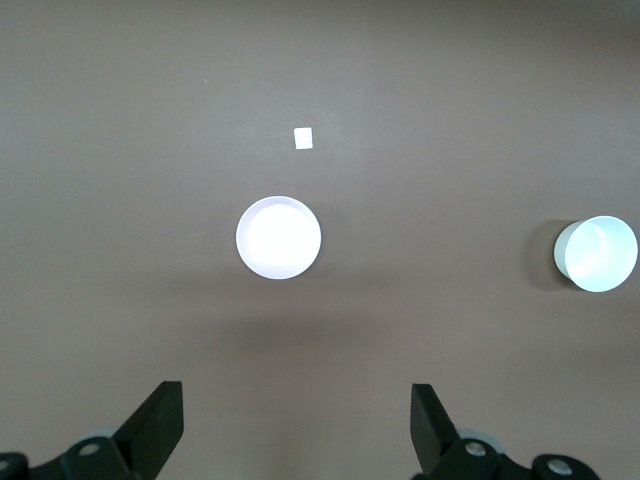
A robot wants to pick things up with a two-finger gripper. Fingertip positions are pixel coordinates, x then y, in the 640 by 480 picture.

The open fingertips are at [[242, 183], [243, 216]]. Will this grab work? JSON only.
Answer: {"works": false, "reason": "finger_hits_object"}

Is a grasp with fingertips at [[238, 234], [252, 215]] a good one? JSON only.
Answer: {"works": false, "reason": "too_narrow"}

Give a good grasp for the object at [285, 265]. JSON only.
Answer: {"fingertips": [[234, 221], [257, 228]]}

